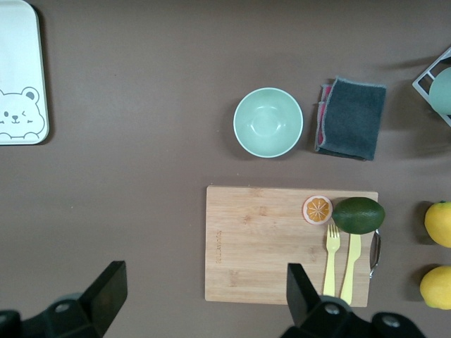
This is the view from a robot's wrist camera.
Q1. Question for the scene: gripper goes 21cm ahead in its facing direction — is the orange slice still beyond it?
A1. yes

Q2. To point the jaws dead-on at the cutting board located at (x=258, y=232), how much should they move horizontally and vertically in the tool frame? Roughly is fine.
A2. Go 8cm right and 11cm down.

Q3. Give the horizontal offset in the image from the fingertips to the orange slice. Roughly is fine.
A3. 19cm right, approximately.

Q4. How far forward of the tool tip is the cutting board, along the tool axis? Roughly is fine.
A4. 36cm from the fingertips.

